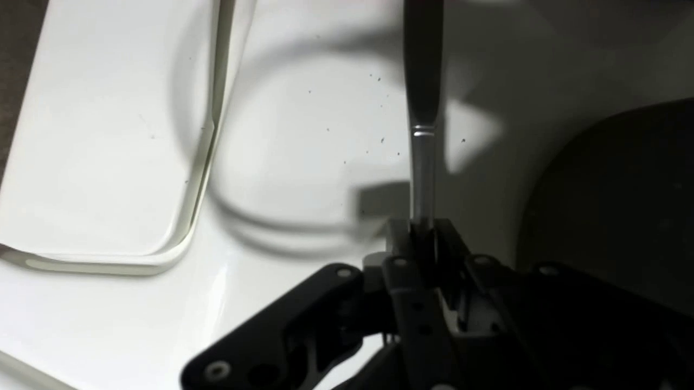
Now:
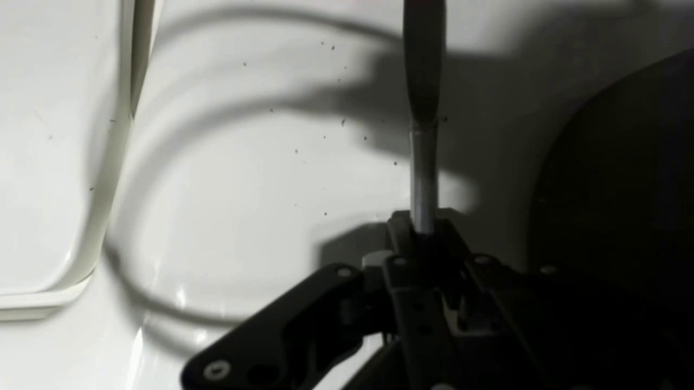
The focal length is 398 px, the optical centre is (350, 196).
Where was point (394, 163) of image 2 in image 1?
hidden
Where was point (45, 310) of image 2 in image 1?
[150, 268]
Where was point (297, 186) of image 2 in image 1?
[342, 188]
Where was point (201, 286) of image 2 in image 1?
[267, 259]
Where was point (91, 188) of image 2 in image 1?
[186, 181]
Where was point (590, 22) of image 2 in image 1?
[591, 60]
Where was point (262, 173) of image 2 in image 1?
[315, 177]
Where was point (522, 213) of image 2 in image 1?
[514, 217]
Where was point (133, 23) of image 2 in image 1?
[218, 48]
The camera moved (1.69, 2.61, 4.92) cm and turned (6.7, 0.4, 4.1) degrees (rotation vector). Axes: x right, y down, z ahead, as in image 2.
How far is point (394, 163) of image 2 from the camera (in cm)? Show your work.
Match in image 1: hidden, so can't triangulate
Estimated depth ≈ 18.2 cm
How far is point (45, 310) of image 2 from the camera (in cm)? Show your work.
Match in image 1: (150, 268)
Lens distortion: small
With the camera's turn undone = (150, 268) rotated by (-6.7, -0.4, -4.1) degrees = (148, 333)
Parallax in x = 148 − 45 = 103 px
Pixels from centre = 148 − 350 = -202 px
Depth = (focal length × move right − pixels from centre × move ahead) ÷ parallax = (398 × 1.69 − (-202) × 4.92) ÷ 103 = (672.62 − (-993.84)) ÷ 103 = 1666.46 ÷ 103 = 16.2 cm
